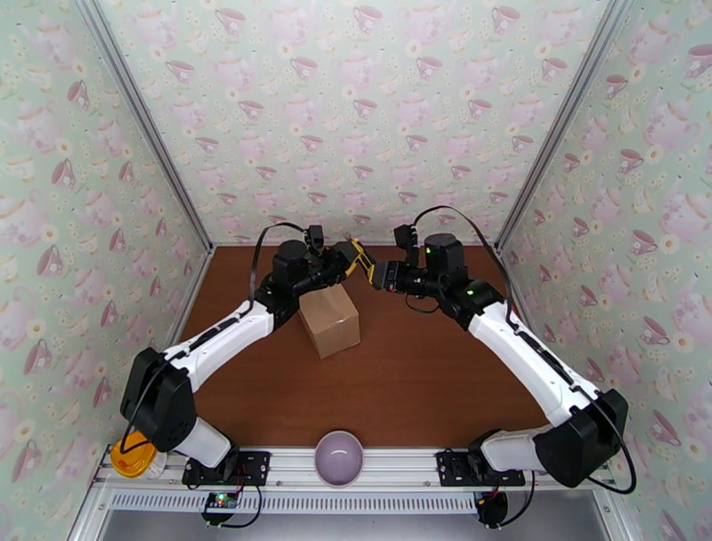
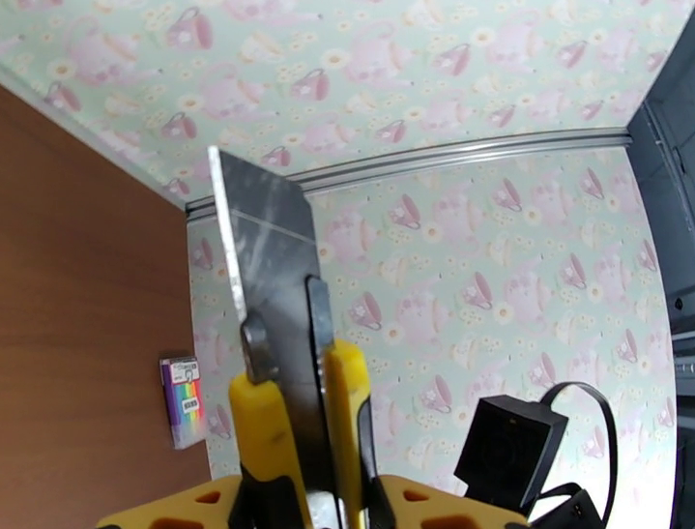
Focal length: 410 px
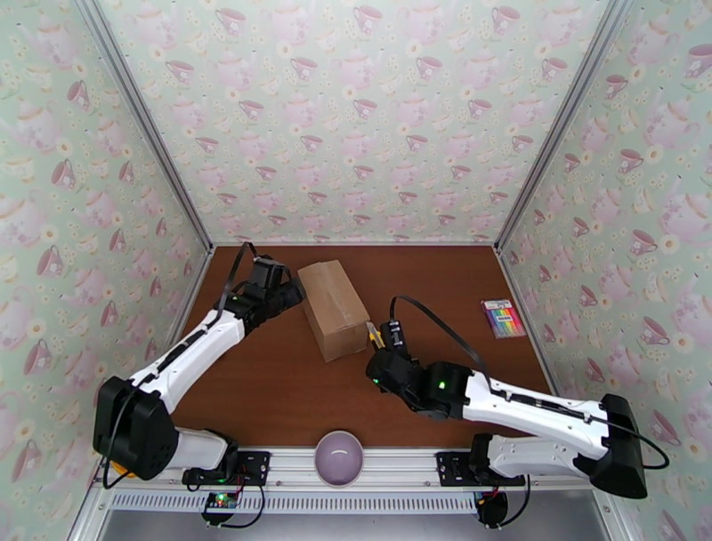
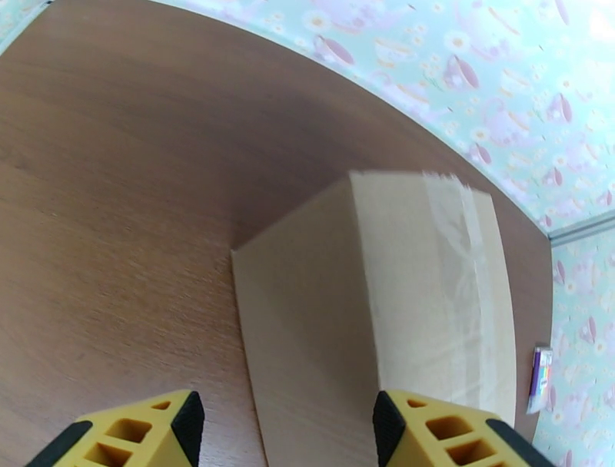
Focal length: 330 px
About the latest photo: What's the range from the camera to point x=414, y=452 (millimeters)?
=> 58 millimetres
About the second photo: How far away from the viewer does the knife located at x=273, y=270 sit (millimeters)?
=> 78 millimetres
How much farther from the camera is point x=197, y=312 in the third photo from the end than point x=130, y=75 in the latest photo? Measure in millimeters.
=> 473 millimetres
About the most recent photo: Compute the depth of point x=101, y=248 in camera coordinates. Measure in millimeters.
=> 230 millimetres
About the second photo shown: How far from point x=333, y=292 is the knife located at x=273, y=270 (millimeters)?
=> 646 millimetres
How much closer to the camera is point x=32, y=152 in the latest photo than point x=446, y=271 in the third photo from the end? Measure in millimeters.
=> 492 millimetres
